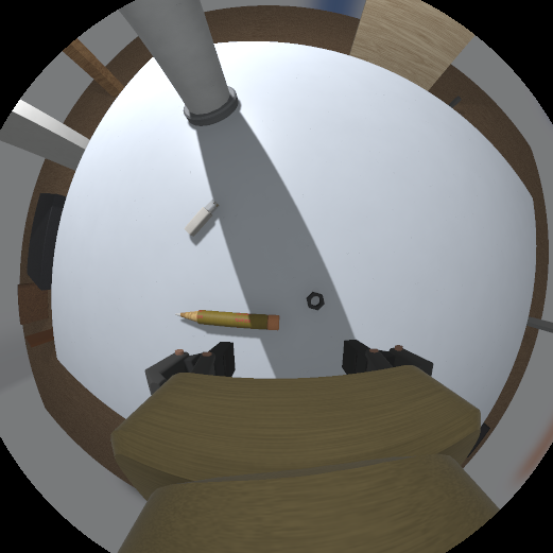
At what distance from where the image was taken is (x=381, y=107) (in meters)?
0.221

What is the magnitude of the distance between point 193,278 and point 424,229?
1.092ft

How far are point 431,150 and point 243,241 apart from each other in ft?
1.187

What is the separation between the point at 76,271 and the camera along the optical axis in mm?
252

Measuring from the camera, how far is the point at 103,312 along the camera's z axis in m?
0.251

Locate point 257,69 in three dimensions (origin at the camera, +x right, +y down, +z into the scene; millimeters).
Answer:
(-37, -393, 225)

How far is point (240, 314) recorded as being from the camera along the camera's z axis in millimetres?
228

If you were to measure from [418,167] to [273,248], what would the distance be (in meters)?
0.272

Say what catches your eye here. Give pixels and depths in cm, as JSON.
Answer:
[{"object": "marker", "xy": [232, 320], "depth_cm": 22.4}, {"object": "nut", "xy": [316, 306], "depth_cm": 23.0}, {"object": "plug", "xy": [201, 218], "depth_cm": 22.5}]

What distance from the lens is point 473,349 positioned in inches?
9.07

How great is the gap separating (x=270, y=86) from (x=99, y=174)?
0.361 metres

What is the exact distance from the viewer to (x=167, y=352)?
0.815 ft

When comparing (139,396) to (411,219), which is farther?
(139,396)

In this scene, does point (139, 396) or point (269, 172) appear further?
point (139, 396)

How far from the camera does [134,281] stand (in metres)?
0.246

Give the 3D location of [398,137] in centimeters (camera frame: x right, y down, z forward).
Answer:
(19.8, -23.0, 22.3)

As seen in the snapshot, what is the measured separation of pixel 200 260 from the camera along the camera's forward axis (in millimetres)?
241
